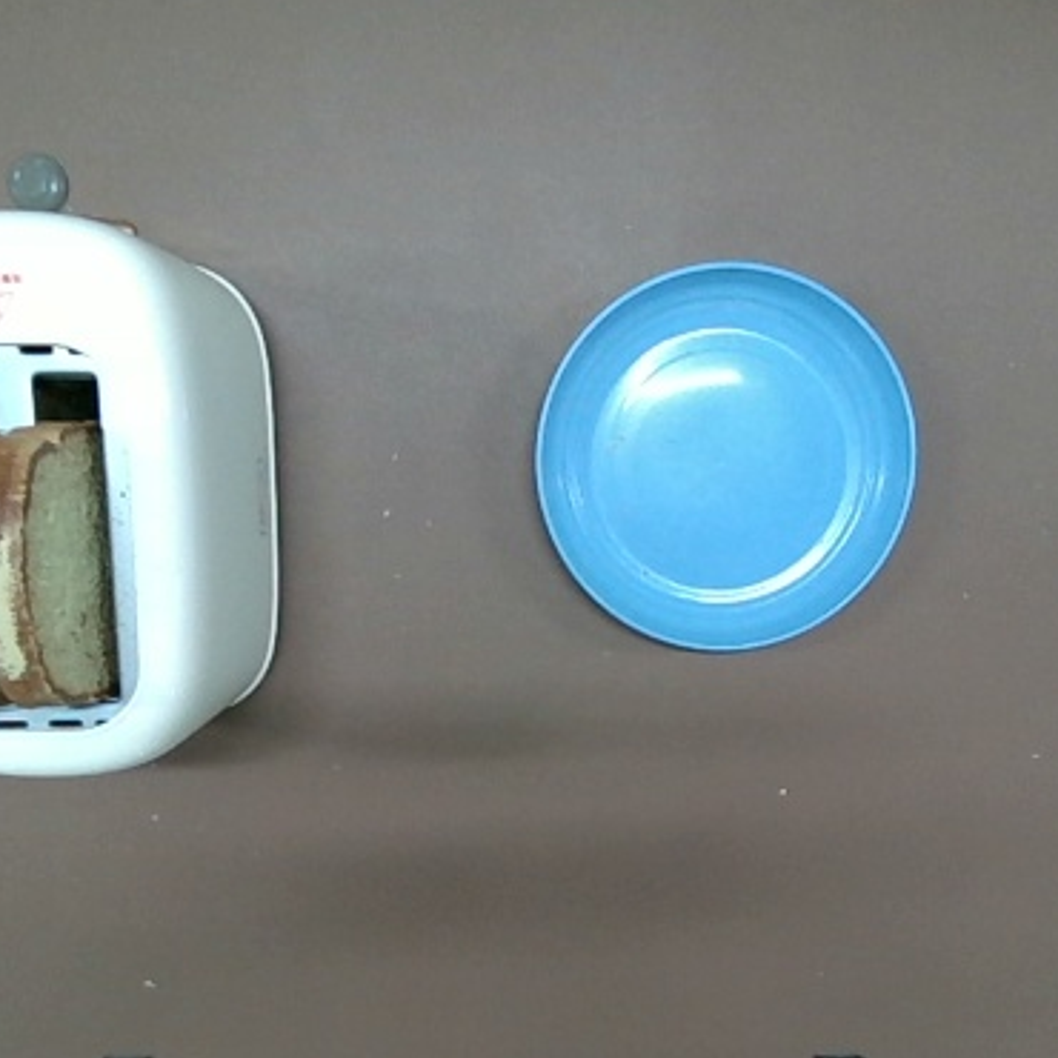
Operator: Check which of the white toaster @ column 7, row 318 and the round blue plate @ column 730, row 436 is farther from the camera.
Robot: the round blue plate
Operator: Is the round blue plate @ column 730, row 436 more than 9 cm wide, edge to edge?
Robot: yes
Operator: How far off is the bread slice @ column 38, row 490 from the round blue plate @ column 730, row 436?
Robot: 34.4 cm
Operator: The bread slice @ column 38, row 490 — depth?
Robot: 38.7 cm
